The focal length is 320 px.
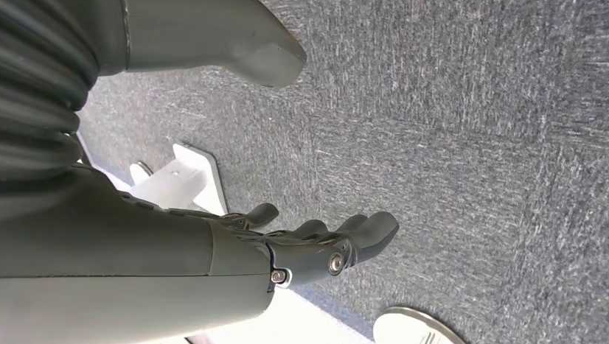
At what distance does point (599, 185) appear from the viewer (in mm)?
489

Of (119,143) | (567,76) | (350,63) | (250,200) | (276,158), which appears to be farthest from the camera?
(119,143)

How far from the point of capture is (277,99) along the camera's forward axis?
0.899 m

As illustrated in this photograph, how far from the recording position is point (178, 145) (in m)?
1.423

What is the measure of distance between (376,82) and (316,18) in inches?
7.75

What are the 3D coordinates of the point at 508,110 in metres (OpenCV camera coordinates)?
(0.342, -0.103, 0.528)

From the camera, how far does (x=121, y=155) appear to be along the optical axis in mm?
2211

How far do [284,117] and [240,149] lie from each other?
296mm

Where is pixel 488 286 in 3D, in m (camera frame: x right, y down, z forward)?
(0.409, 0.254, 0.694)

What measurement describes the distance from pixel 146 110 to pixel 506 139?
154.1cm

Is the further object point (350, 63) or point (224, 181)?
point (224, 181)

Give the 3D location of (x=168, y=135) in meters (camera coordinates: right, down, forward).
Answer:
(-0.649, -0.172, 1.516)

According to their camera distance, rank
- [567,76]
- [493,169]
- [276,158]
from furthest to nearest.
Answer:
[276,158], [493,169], [567,76]

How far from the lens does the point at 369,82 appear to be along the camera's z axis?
0.679 metres

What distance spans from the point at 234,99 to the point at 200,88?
0.194 metres

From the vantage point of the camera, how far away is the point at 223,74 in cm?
102.5

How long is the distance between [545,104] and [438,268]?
17.40 inches

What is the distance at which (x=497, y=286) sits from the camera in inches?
26.73

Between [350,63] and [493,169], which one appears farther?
[350,63]

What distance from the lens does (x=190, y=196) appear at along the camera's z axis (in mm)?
1319

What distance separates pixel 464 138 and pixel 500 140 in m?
0.060

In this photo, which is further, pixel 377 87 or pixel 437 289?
pixel 437 289

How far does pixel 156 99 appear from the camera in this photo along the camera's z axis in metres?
1.438
